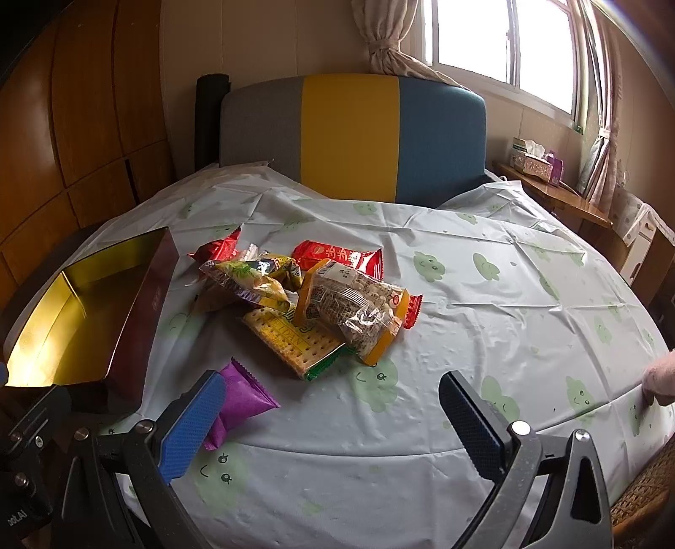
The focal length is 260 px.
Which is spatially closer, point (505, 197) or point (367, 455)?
point (367, 455)

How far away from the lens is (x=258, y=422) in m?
0.17

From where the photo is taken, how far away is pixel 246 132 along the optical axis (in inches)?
34.29

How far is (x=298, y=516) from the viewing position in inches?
4.74

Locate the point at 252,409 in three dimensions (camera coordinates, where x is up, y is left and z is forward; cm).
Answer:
(-8.0, 5.5, 16.1)

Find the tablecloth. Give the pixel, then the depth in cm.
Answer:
(484, 304), 27.4 cm

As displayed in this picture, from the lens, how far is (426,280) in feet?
1.01

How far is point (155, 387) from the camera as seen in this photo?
18.8 centimetres

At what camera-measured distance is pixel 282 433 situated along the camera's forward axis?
0.549 ft

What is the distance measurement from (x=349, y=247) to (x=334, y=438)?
0.839 feet

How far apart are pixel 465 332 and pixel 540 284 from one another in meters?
0.20

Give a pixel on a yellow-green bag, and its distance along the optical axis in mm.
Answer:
(249,278), 206 mm

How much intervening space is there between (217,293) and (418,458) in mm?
237

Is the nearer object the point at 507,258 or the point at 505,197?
the point at 507,258

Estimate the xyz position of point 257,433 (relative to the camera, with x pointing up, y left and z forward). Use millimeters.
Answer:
(-102, 55, 165)

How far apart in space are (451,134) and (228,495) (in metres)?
1.12

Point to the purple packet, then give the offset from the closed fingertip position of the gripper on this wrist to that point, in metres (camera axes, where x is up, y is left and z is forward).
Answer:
[240, 400], offset (-0.037, 0.064, 0.031)

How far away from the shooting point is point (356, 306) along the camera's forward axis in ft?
0.69

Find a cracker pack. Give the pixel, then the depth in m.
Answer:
[291, 342], 0.208 m

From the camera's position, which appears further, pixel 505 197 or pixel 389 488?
pixel 505 197

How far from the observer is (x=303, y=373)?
188mm
